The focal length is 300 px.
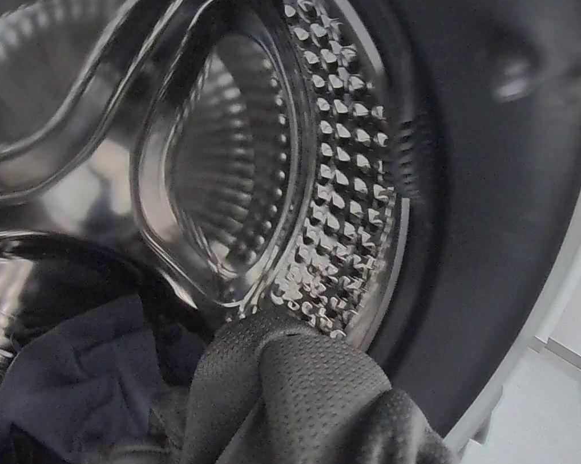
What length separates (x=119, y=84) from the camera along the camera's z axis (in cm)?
21.4

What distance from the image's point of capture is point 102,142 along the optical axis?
0.225 meters

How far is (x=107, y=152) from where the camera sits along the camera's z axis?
0.234 metres

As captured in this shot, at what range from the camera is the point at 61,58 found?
17.9cm

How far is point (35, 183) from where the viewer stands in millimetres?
205

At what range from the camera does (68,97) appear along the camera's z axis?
193 millimetres

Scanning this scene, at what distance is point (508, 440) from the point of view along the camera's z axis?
70.9 cm

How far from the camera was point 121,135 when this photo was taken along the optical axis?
0.237 metres
